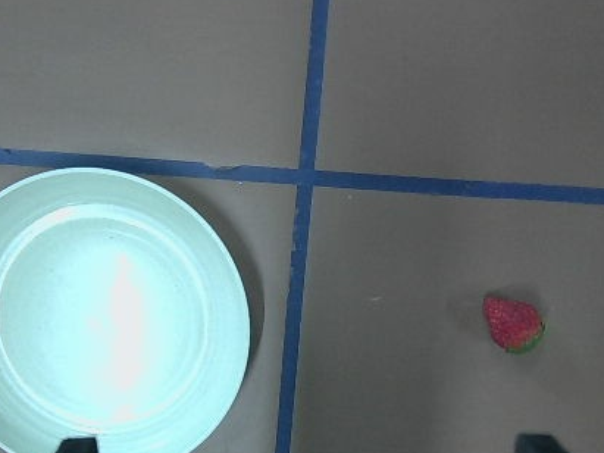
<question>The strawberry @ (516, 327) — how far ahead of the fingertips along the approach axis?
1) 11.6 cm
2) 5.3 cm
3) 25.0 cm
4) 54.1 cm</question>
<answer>3) 25.0 cm</answer>
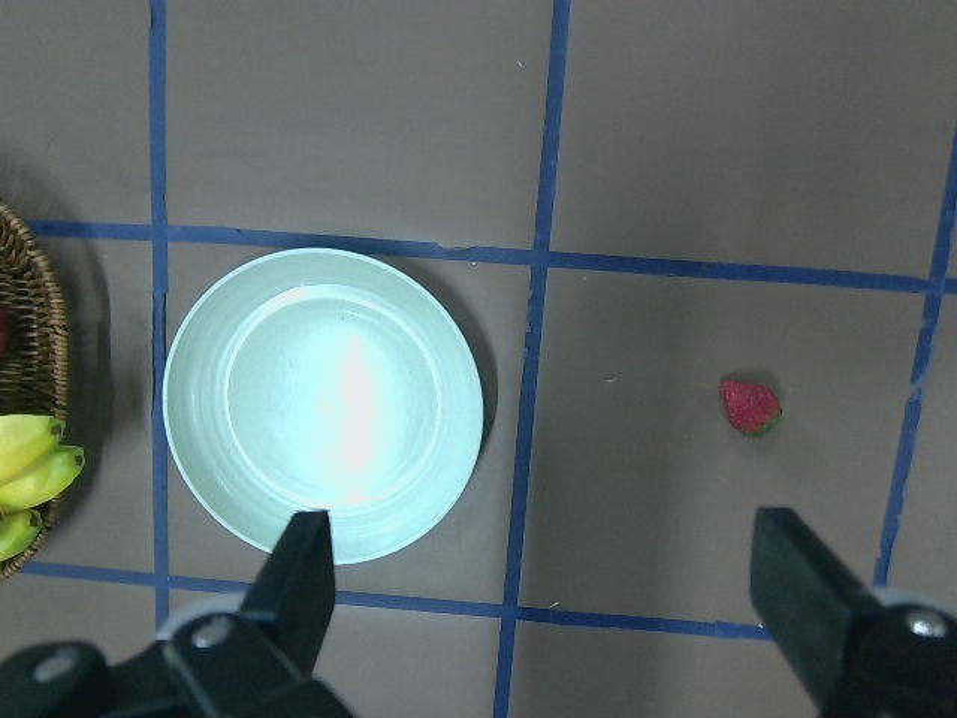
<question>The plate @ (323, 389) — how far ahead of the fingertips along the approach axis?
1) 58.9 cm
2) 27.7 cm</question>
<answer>2) 27.7 cm</answer>
